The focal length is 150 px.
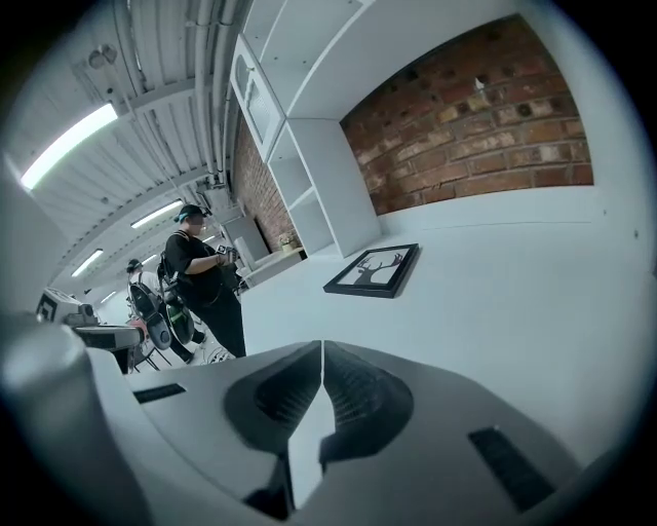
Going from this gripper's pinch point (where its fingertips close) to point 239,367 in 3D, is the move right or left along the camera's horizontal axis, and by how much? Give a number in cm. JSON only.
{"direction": "left", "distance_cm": 3.7}

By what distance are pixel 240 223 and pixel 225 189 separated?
1.486 meters

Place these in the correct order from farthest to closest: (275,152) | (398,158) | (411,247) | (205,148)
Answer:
1. (205,148)
2. (275,152)
3. (398,158)
4. (411,247)

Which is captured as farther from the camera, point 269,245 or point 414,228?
point 269,245

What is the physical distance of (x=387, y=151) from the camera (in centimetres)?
49.2

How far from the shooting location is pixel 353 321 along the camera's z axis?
0.216 m

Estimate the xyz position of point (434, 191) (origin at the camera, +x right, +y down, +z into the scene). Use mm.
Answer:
(378, -257, 440)

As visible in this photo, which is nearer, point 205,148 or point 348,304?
point 348,304

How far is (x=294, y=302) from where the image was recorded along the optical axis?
0.354 meters

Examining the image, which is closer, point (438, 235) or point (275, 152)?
point (438, 235)

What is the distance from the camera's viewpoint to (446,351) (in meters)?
0.113

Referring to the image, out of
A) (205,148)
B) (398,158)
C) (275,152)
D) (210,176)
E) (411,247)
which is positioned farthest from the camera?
(210,176)

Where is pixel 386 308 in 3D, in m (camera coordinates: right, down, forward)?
(0.088, 0.062, 0.209)

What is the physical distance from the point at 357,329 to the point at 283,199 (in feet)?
2.152

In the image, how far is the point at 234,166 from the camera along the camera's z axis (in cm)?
222.3

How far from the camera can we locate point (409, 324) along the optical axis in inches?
6.54

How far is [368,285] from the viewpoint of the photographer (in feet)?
0.894

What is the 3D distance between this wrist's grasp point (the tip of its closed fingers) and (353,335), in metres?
0.101

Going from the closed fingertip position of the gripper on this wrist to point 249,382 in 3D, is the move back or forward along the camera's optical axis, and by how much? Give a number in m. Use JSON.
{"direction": "back", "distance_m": 0.051}

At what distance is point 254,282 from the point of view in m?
1.161

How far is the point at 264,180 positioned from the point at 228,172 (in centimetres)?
188.1

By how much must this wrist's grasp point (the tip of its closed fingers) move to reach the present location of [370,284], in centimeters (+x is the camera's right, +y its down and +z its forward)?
(8.8, -2.0, 16.8)

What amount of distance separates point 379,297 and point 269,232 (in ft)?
7.556

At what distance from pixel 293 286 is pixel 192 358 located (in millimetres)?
2479

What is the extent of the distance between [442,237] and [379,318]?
0.305m

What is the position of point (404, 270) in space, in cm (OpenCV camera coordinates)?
(14.8, 0.9, 26.9)

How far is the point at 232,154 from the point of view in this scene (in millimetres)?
2008
